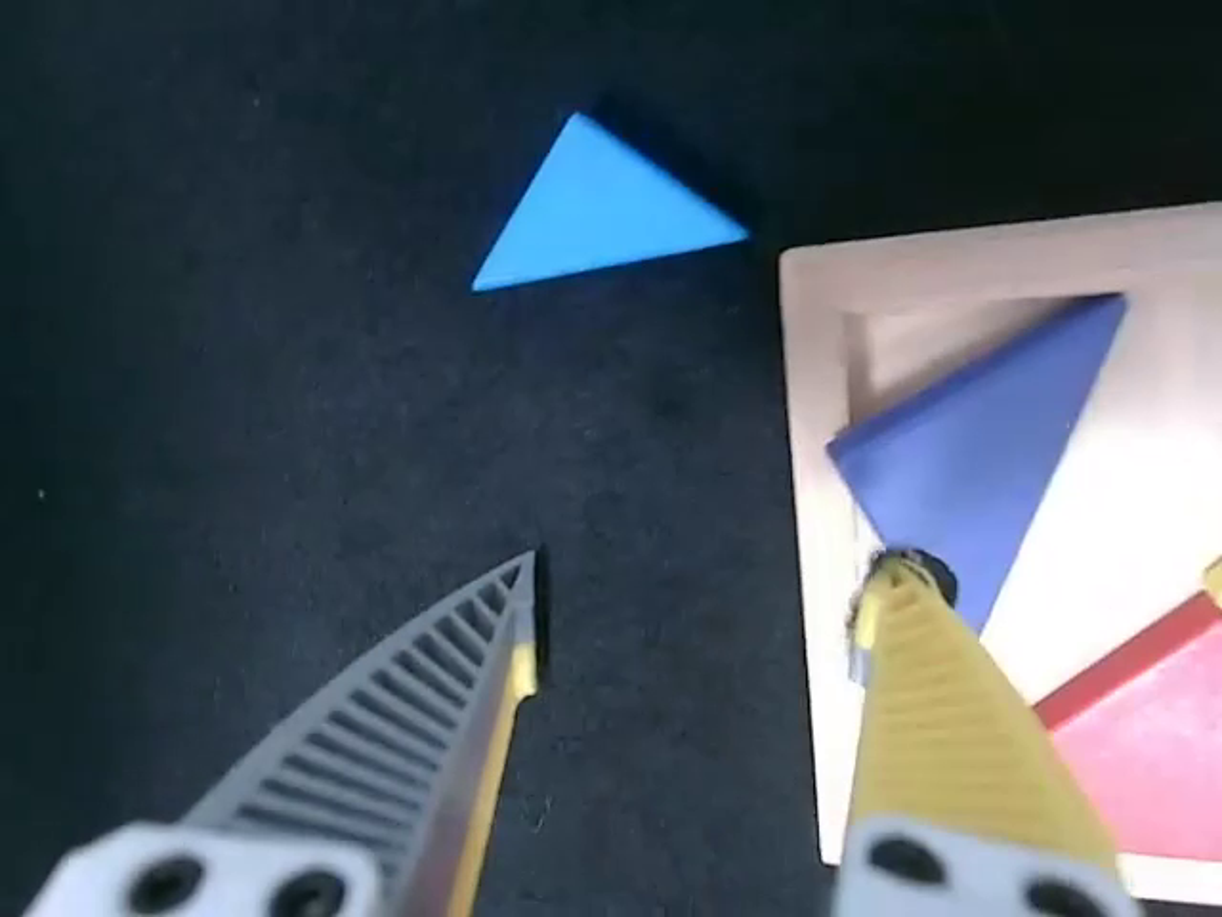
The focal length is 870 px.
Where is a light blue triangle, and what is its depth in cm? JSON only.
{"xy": [600, 209], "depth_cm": 13.9}
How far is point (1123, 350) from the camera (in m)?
0.125
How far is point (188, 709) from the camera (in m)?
0.207
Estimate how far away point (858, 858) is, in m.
0.073
